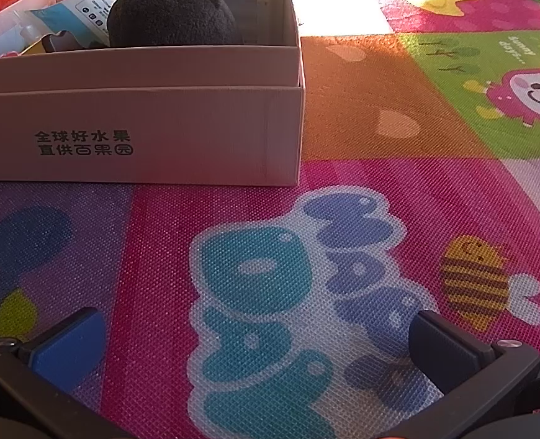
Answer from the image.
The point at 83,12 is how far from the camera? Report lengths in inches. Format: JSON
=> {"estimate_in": 9.4}
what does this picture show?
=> A gripper's view of an open box of items sitting on a bright cartoon-print mat.
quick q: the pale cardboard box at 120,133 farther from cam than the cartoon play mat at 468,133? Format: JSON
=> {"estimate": false}
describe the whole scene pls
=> A pale pinkish box with Chinese writing on its side sits on a colourful cartoon-patterned mat, holding a dark rounded item and some other things. The mat has puffy lettering and a striped bee printed on it. Two gripper fingers poke in from the bottom corners.
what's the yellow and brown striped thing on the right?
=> It's a cartoon bee printed on the mat.
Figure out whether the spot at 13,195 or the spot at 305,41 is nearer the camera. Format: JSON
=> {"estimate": "spot at 13,195"}
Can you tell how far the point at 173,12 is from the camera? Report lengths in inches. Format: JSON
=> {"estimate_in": 8.1}
